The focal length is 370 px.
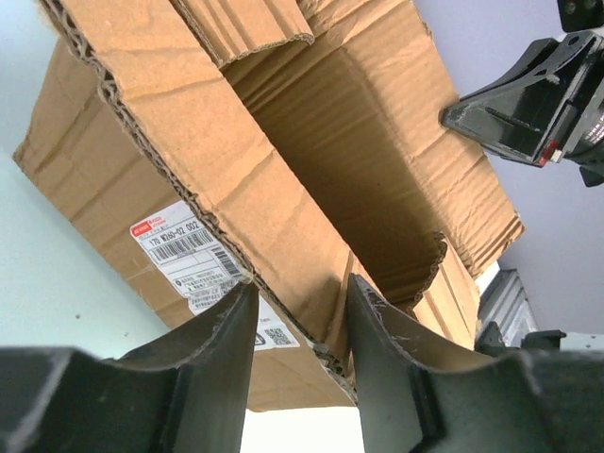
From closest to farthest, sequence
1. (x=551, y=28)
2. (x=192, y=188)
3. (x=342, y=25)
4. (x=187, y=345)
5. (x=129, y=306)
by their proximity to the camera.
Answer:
(x=187, y=345), (x=192, y=188), (x=342, y=25), (x=129, y=306), (x=551, y=28)

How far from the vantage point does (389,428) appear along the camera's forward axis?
0.079 meters

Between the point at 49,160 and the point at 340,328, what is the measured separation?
7.67 inches

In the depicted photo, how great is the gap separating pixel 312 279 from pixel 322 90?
0.190 metres

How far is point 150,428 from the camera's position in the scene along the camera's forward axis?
5.5cm

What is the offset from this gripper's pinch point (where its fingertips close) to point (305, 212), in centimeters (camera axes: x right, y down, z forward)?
(0.3, -2.6, 0.4)

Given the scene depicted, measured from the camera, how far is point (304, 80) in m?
0.284

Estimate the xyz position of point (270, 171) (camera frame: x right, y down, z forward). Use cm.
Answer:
(-1.3, -2.4, 14.6)

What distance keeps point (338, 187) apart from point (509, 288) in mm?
694

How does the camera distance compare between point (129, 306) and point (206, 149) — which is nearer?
point (206, 149)

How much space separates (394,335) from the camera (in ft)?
0.284

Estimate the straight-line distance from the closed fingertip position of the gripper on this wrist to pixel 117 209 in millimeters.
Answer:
117

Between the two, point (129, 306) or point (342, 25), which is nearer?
point (342, 25)

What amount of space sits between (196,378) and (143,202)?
13.8 centimetres

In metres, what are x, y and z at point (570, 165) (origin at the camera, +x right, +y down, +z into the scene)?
(0.557, -0.139, 0.764)

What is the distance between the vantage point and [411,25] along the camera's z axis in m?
0.257

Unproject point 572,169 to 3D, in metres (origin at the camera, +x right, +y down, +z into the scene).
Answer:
(0.561, -0.132, 0.764)

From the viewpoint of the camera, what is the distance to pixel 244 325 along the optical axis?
12.1 centimetres

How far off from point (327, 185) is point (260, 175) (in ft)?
0.647

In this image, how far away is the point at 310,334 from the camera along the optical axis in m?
0.135

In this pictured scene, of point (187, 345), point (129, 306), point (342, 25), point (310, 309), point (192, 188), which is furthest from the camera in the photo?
point (129, 306)

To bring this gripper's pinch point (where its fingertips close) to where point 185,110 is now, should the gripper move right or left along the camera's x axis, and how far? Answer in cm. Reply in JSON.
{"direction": "left", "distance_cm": 3.7}

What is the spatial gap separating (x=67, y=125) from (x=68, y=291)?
0.149 metres

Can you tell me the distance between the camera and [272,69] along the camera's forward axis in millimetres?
287

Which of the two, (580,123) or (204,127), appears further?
(580,123)

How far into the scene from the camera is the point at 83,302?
28.5 centimetres

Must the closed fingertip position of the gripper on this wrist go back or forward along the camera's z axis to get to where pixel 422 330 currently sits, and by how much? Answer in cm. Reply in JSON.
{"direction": "back", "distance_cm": 5.8}
